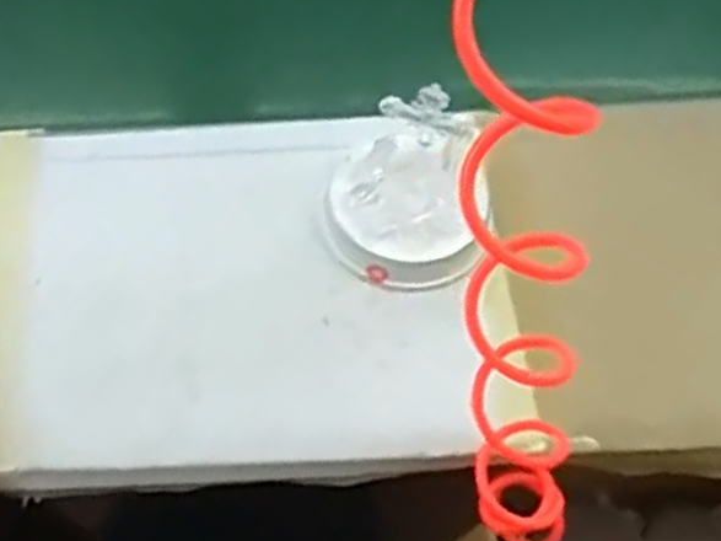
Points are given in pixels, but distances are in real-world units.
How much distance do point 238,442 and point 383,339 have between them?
148mm

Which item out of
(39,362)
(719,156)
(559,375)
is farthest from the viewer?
(719,156)

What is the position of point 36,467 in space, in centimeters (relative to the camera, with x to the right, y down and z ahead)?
(-26.6, 16.0, 73.8)

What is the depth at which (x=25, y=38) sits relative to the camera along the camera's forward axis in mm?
1047

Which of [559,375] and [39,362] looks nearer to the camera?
[559,375]

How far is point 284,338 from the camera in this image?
81.5 centimetres

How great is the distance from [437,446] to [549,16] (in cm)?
74.0

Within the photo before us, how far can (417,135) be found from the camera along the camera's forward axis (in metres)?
0.81

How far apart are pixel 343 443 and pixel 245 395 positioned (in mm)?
91

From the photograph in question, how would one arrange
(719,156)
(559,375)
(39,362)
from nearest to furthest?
(559,375), (39,362), (719,156)

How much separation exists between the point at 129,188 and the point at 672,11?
840 mm

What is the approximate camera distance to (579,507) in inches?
43.57

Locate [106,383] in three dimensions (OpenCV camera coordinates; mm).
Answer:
(-223, 97, 787)

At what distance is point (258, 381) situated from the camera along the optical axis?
80.0cm

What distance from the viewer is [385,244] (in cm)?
81.4

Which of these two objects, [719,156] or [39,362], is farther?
[719,156]

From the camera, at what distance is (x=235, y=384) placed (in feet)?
2.62

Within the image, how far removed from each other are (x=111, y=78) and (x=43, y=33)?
97mm

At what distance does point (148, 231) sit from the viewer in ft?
2.74

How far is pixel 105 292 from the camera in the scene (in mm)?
811

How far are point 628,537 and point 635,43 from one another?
65.3 centimetres

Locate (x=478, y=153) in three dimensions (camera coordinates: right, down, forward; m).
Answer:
(0.058, -0.062, 0.496)
